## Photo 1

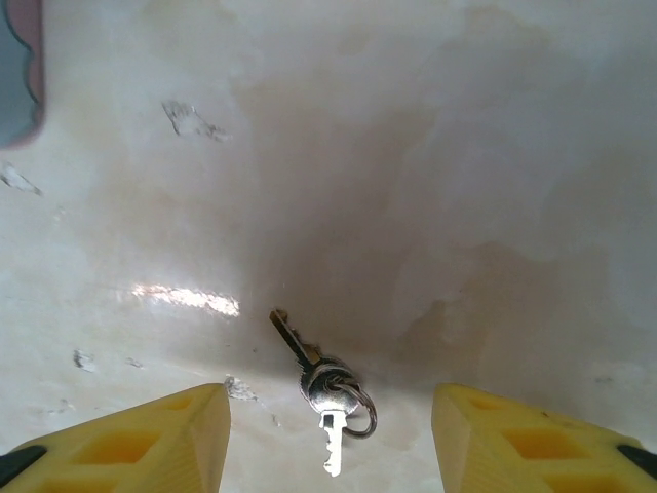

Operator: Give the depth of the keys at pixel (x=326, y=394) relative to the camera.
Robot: 106 mm
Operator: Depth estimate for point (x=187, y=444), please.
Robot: 69 mm
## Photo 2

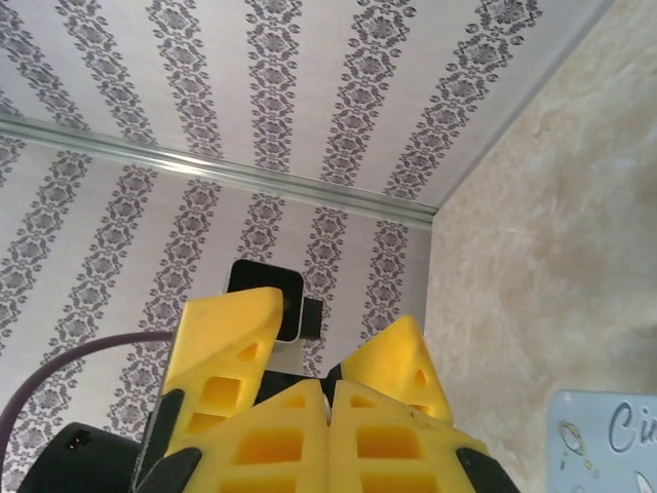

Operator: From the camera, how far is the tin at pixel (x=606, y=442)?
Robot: 194 mm
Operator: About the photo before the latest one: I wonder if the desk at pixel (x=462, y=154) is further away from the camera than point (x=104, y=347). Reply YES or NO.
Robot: NO
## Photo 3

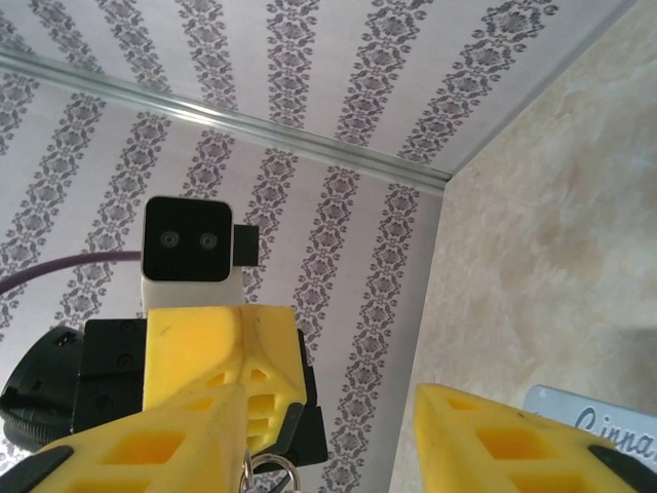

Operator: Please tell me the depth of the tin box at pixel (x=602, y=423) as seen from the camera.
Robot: 196 mm
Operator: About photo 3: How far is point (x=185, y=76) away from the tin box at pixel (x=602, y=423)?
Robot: 789 mm
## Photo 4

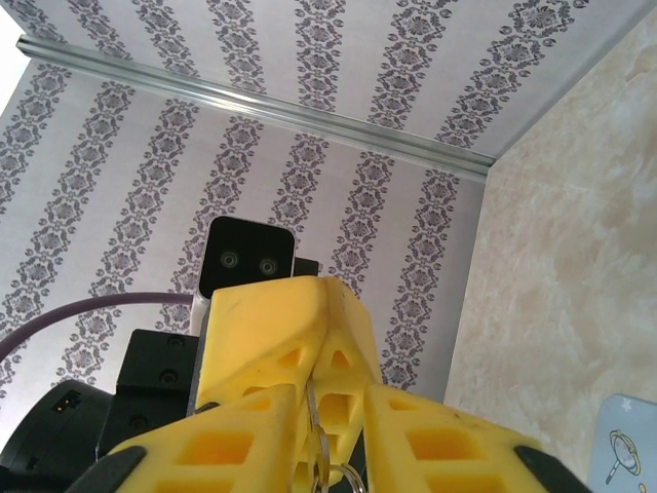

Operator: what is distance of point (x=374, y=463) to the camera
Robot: 73 mm
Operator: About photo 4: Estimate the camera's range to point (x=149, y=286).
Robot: 731 mm
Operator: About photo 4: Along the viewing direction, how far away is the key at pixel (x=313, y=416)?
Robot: 100 mm
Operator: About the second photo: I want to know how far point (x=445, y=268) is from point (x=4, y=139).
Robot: 906 mm
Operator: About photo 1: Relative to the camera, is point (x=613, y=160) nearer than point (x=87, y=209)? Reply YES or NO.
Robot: YES
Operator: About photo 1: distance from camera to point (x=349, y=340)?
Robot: 103 mm
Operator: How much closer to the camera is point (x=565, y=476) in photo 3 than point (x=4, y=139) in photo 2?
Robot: 757 mm
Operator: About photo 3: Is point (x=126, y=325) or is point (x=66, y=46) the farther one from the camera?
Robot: point (x=66, y=46)
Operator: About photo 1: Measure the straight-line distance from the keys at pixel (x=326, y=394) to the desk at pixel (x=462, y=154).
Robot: 68 mm
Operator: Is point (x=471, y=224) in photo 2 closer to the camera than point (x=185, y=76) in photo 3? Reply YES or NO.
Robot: YES
